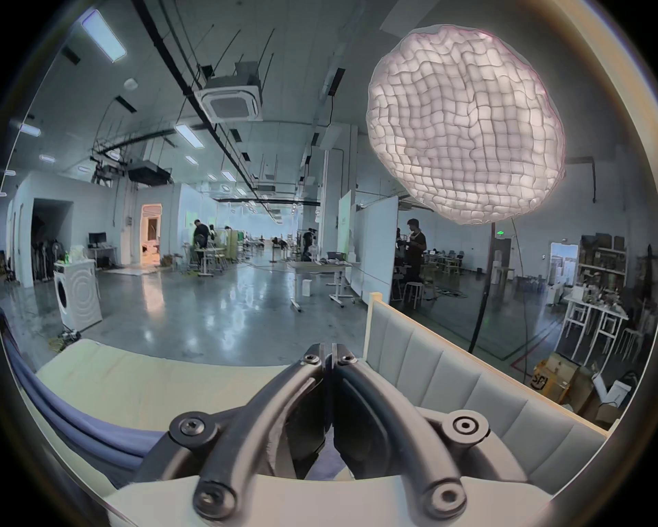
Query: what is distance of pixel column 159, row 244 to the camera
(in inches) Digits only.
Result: 205.0
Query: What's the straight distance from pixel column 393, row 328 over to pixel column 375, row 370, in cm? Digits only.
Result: 28.8
